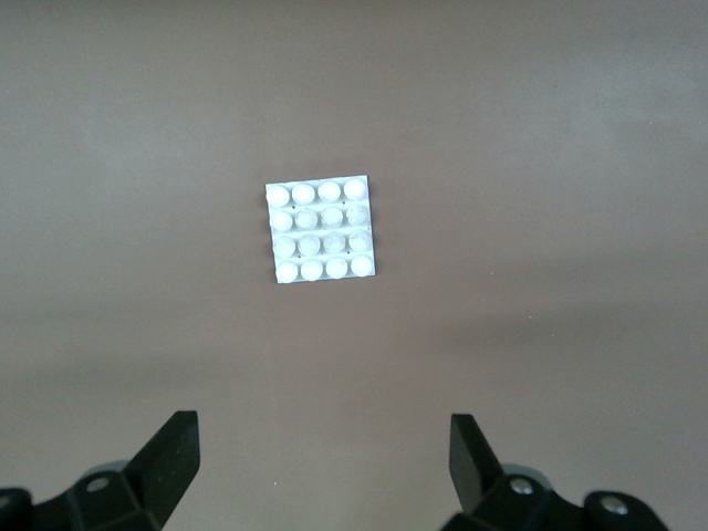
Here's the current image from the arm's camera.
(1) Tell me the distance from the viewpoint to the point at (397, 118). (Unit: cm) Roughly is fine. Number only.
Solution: 53
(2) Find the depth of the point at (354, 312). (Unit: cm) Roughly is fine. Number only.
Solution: 57
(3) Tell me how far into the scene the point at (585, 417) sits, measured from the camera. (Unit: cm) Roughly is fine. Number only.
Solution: 59
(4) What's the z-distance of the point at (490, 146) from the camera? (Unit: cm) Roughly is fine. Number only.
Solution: 53
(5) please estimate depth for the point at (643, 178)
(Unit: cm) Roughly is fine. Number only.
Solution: 54
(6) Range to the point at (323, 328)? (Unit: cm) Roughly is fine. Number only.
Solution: 57
